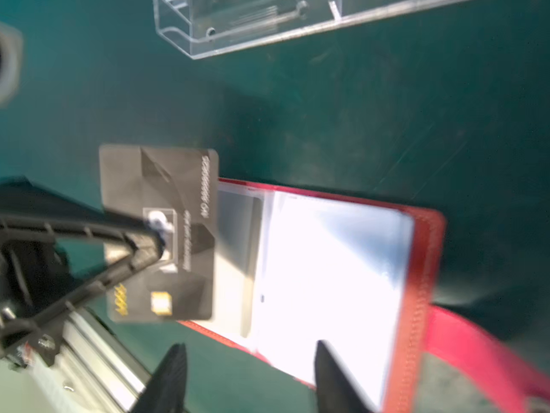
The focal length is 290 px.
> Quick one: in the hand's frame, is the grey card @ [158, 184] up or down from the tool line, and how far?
3.6 centimeters up
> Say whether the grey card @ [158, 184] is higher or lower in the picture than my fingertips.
Higher
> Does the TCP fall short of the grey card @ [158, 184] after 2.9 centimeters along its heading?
Yes
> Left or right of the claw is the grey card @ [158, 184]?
left
